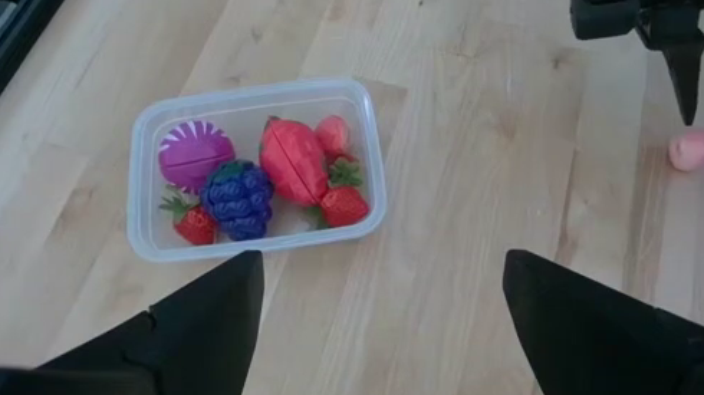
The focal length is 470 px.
- camera range to the spot at 154,348: 6.2 cm
- the spot at 82,48 z distance from camera: 42.5 cm
- the spot at 617,349 depth value: 7.0 cm
- point-to-point distance the spot at 507,349–the spot at 368,381: 9.8 cm
- the spot at 507,349 depth value: 31.9 cm
- spatial distance the spot at 76,316 to the spot at 193,292: 31.8 cm
